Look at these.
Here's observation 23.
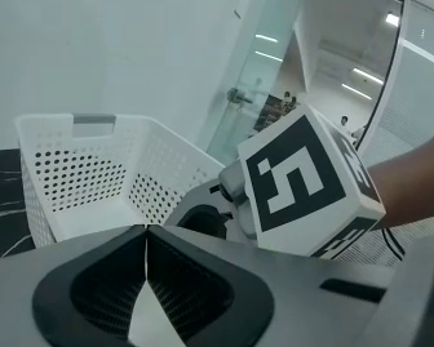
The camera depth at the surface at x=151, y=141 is 37 cm.
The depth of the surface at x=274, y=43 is 127 cm.
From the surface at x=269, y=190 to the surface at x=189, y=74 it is 80 cm.
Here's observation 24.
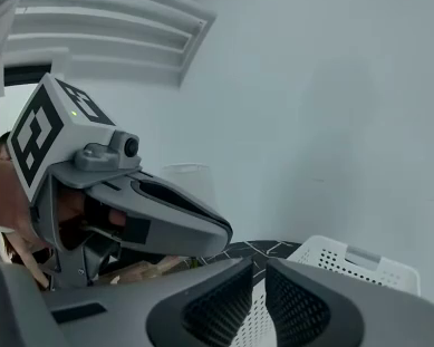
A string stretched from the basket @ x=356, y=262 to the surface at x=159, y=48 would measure 180 cm.
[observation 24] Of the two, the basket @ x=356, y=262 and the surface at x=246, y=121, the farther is the surface at x=246, y=121.
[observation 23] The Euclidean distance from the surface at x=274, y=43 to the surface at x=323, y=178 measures 154 cm.
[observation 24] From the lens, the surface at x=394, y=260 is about 33 cm away.
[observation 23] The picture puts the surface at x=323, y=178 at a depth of 10 cm.
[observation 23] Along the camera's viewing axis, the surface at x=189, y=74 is 78 cm out.
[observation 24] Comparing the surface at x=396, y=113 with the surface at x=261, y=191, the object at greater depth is the surface at x=261, y=191.
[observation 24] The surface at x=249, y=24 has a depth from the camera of 74 cm.
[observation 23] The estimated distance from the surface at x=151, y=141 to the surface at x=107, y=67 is 30 cm.
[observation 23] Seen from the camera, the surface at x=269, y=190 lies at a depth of 13 cm.
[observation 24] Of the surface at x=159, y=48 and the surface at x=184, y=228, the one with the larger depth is the surface at x=159, y=48.
